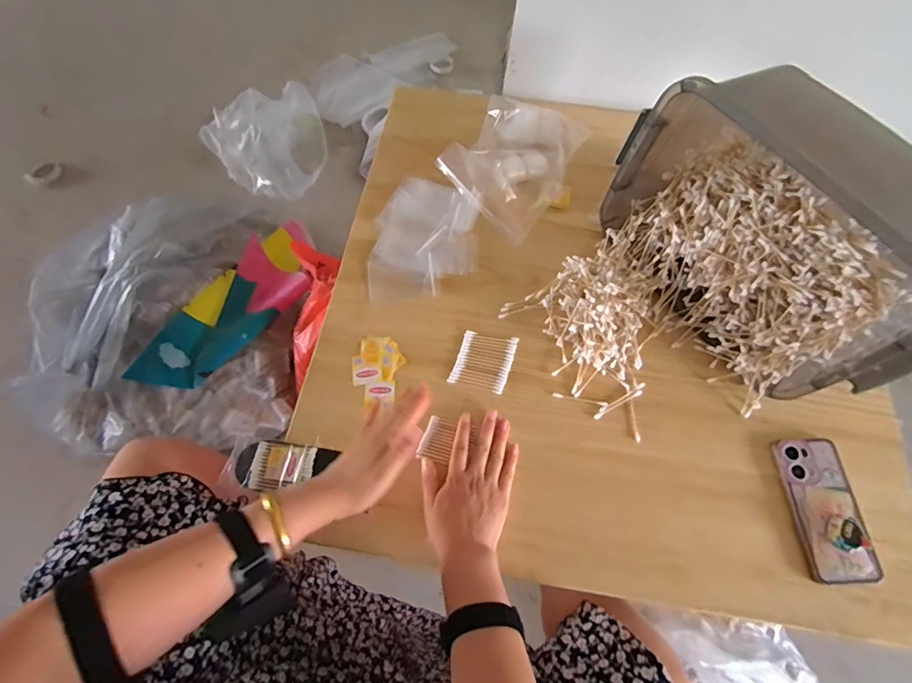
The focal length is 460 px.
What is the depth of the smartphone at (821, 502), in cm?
55.0
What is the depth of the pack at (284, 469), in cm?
56.6
